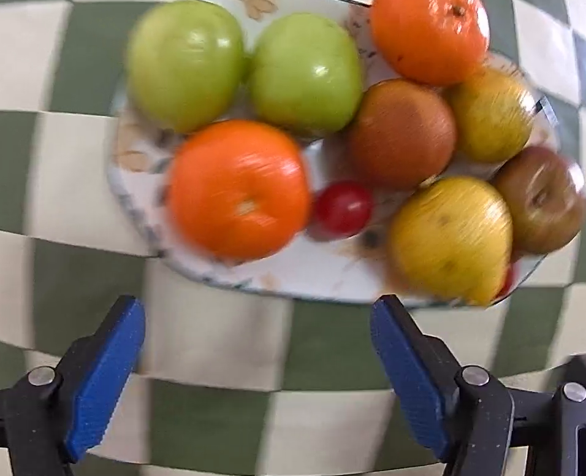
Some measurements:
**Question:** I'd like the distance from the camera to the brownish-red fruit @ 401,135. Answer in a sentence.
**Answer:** Relative to the camera, the brownish-red fruit @ 401,135 sits at a depth of 15.5 cm.

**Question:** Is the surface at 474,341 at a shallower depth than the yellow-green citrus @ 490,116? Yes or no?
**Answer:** No

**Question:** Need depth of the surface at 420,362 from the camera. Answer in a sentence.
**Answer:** The camera is separated from the surface at 420,362 by 8.9 cm.

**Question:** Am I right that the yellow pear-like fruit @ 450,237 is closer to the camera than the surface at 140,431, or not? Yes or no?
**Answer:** Yes

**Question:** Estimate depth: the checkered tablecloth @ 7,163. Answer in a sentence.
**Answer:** From the viewpoint of this photo, the checkered tablecloth @ 7,163 is 17.4 cm away.

